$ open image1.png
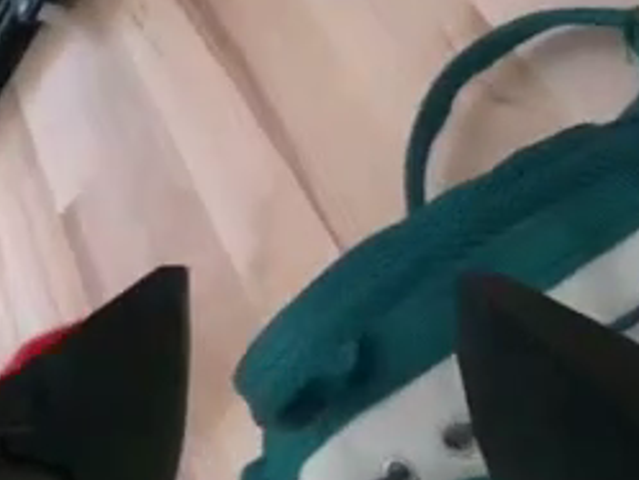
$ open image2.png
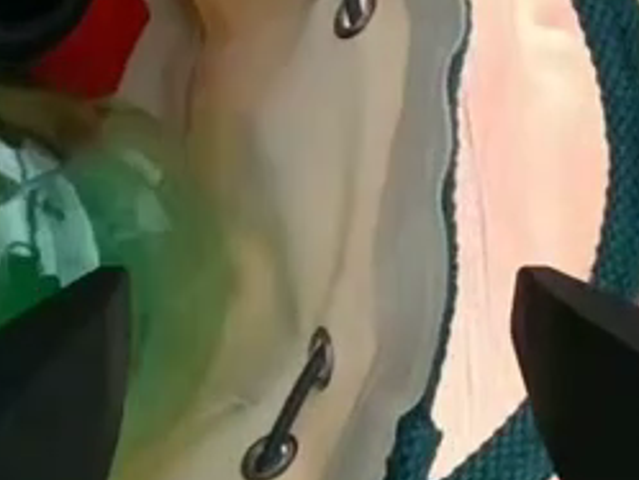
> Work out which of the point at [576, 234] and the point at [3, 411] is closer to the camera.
point at [3, 411]
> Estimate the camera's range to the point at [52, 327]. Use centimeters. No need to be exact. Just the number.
9
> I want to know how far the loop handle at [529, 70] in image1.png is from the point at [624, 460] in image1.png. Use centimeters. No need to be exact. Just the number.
20
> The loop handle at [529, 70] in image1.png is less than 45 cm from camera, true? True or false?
True.
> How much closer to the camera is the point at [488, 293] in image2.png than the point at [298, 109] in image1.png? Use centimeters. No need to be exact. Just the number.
5
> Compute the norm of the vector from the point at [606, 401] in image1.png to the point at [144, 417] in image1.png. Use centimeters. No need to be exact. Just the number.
4
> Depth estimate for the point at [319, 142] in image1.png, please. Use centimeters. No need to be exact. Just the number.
31
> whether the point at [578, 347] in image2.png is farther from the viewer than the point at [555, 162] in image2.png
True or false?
False.
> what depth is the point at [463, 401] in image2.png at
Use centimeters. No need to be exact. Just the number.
27
